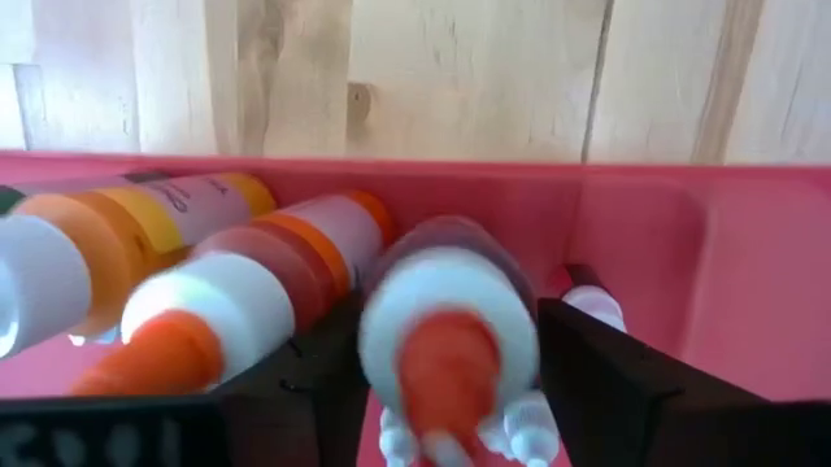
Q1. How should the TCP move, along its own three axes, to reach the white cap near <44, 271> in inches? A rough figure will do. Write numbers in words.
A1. Three inches left; one inch up; one inch back.

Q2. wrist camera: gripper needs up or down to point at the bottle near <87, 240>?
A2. Up.

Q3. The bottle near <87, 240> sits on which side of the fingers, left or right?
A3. Left.

